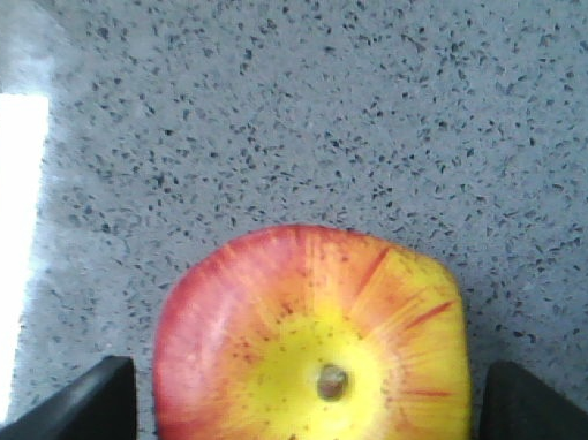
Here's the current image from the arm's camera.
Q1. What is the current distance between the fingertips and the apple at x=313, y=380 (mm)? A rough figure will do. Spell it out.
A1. twenty millimetres

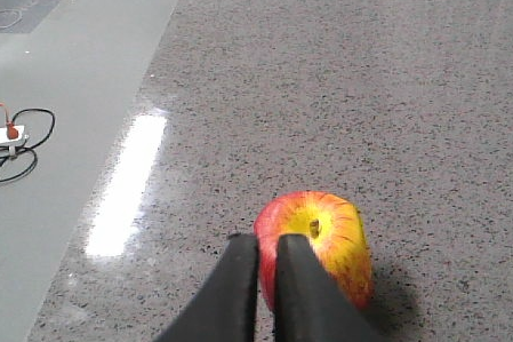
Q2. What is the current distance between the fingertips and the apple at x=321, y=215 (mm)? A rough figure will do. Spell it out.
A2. one hundred ninety-four millimetres

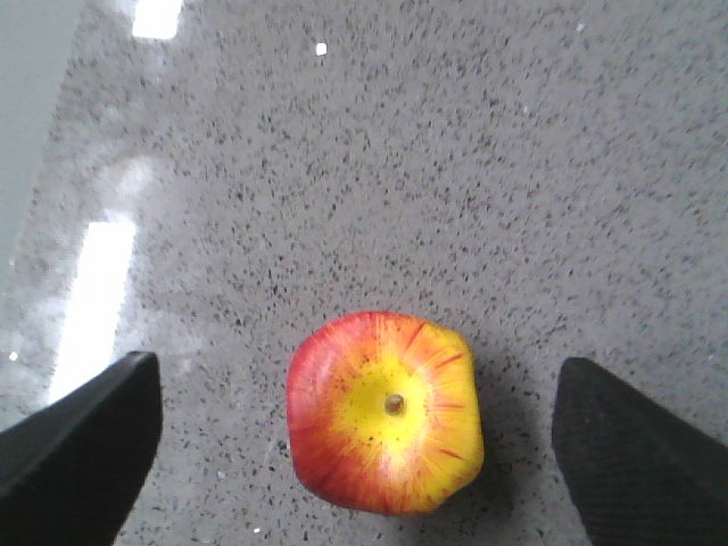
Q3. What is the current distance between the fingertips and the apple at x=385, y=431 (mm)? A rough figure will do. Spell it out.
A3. fifty-five millimetres

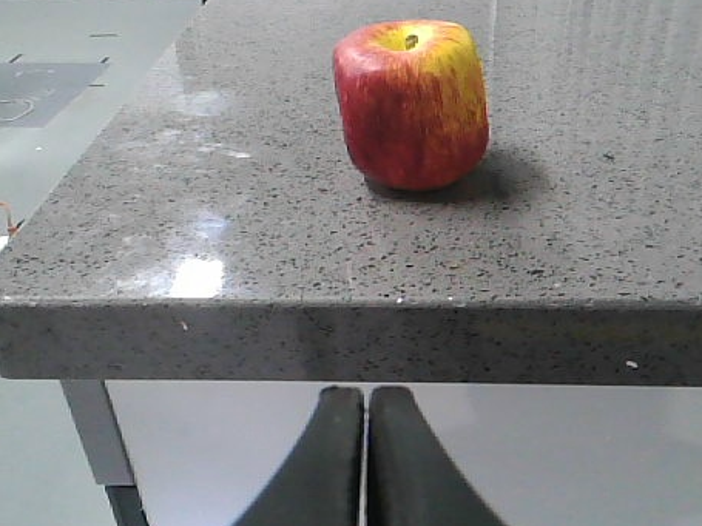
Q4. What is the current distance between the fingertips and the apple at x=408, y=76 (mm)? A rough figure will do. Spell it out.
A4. two hundred five millimetres

